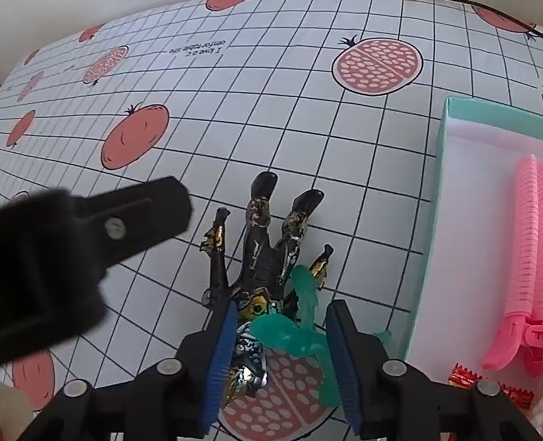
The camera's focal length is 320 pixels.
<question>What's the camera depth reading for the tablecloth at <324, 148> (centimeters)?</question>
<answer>Somewhere near 18.5 cm.</answer>
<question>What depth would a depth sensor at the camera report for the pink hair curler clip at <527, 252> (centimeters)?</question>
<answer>It's 10.6 cm away.</answer>
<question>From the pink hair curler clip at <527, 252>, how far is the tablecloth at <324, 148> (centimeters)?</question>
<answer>Around 12.5 cm.</answer>
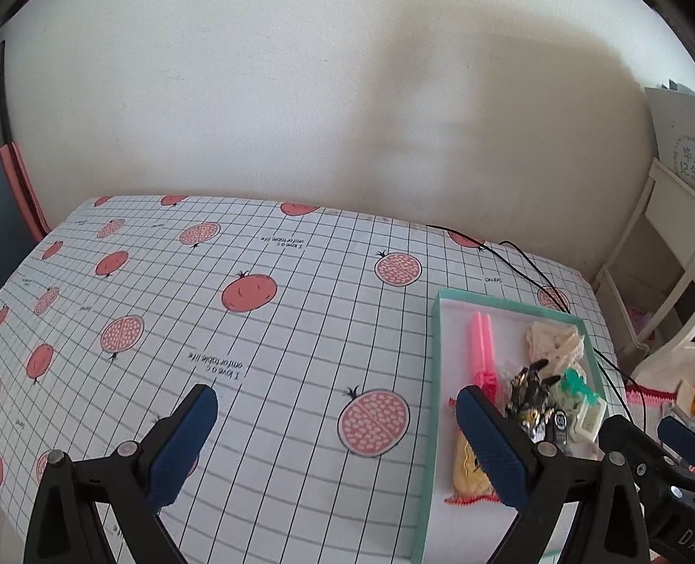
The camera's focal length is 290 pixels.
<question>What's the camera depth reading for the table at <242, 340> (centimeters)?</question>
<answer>Somewhere near 30.0 cm.</answer>
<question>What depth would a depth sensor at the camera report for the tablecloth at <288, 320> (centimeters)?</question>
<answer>It's 32.4 cm away.</answer>
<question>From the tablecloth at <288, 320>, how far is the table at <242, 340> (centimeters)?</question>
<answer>Around 5.7 cm.</answer>
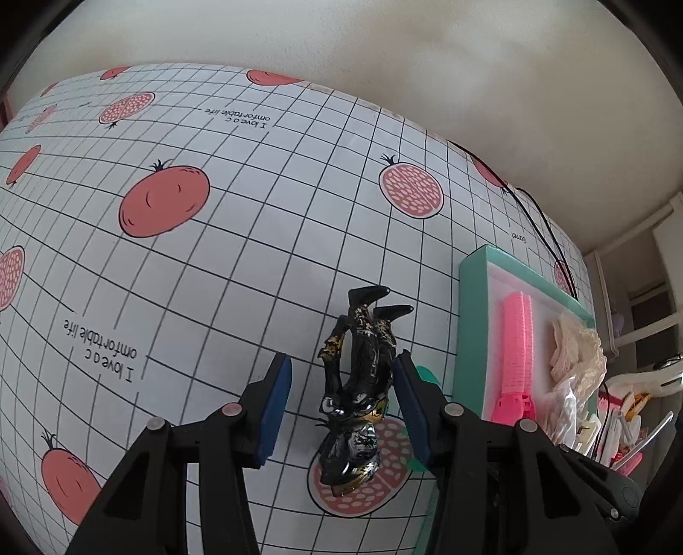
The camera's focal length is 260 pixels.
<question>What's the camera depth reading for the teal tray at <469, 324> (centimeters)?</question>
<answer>Somewhere near 16.2 cm.</answer>
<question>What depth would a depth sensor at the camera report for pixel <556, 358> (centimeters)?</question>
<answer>It's 17.7 cm away.</answer>
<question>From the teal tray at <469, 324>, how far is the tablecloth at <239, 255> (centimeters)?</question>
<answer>Around 15.5 cm.</answer>
